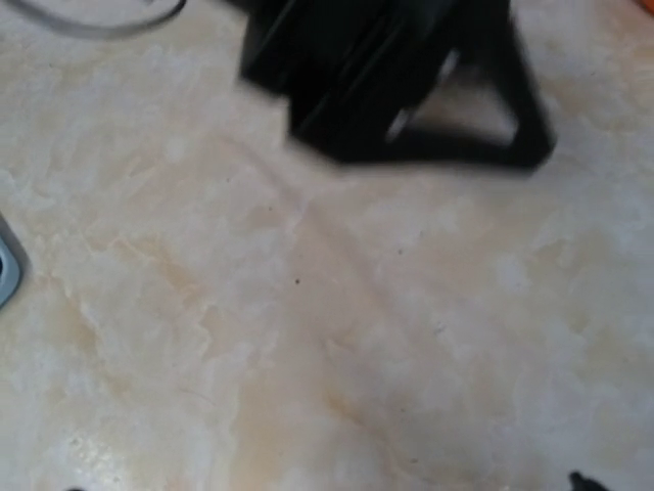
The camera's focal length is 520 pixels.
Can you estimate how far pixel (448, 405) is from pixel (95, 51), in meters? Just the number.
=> 0.300
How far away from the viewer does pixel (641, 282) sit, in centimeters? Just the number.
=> 19.0
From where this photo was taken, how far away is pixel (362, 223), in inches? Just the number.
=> 8.8
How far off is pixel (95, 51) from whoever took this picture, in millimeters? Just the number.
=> 315
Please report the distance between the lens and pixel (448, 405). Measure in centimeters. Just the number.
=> 18.4
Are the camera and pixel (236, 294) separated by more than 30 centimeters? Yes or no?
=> No.
